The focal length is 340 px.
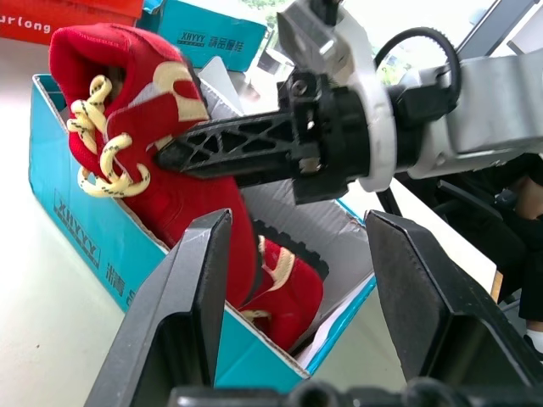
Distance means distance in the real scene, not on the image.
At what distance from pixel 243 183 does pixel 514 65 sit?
145mm

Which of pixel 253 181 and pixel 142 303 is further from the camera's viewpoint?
pixel 253 181

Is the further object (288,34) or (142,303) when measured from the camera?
(288,34)

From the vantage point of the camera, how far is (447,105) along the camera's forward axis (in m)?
0.154

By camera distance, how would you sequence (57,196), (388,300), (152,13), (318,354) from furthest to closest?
(152,13), (57,196), (318,354), (388,300)

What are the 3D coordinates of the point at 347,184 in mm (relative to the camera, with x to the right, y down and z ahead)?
(39, -10, 169)

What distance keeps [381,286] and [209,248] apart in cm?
5.1

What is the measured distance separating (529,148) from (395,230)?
0.439 feet

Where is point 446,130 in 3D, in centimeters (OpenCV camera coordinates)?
(8.6, -3.6, 16.2)

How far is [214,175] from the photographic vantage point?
16.0 cm

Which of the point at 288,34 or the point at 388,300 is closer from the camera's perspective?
the point at 388,300

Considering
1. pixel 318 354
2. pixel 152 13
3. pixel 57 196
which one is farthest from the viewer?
pixel 152 13

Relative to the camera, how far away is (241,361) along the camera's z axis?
0.140 m

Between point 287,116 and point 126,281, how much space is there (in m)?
0.118

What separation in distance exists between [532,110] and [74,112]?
0.692 feet

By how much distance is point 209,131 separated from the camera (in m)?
0.152

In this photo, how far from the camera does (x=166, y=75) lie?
0.483ft

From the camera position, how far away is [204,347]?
6.4 centimetres

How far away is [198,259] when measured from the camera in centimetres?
7.0

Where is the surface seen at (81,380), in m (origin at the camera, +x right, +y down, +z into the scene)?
(-0.092, 0.086, 0.162)

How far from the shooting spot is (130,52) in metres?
0.134

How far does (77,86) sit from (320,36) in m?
0.114

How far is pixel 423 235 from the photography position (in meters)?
0.079
